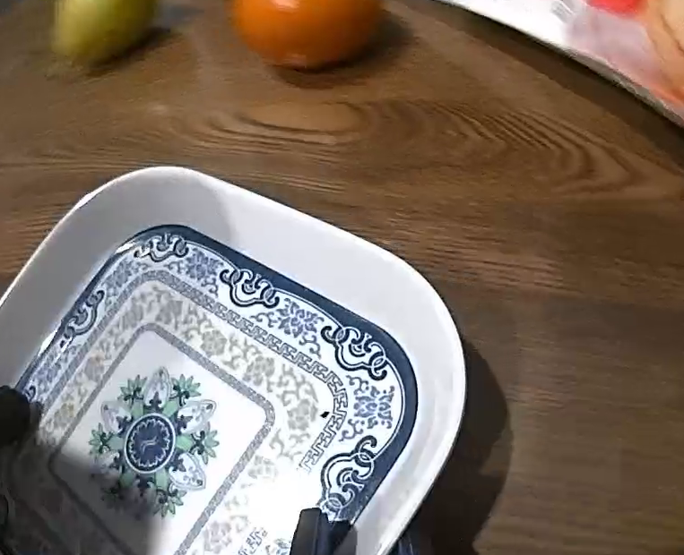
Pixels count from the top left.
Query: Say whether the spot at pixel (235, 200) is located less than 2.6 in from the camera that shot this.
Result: no
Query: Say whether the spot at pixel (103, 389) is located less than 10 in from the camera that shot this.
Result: yes
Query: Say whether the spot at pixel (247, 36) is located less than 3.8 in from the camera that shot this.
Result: no
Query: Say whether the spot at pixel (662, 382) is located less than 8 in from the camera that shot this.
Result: yes
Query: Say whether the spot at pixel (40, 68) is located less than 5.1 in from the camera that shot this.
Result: no
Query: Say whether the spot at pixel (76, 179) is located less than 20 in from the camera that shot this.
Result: yes
